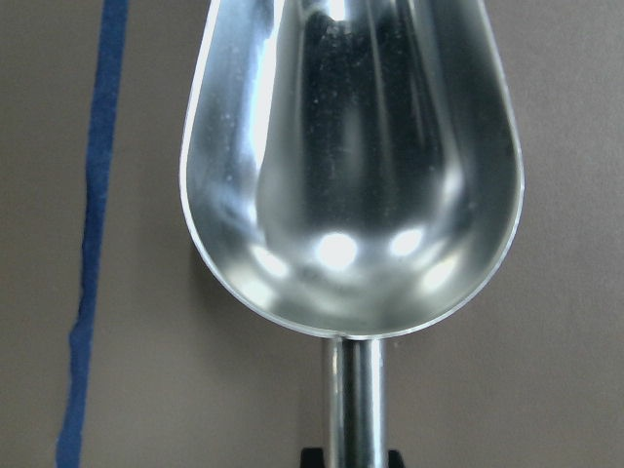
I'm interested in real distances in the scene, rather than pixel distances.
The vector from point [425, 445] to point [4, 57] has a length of 0.223 m.
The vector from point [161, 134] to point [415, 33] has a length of 0.100 m.
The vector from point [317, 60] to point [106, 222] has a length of 0.101 m.
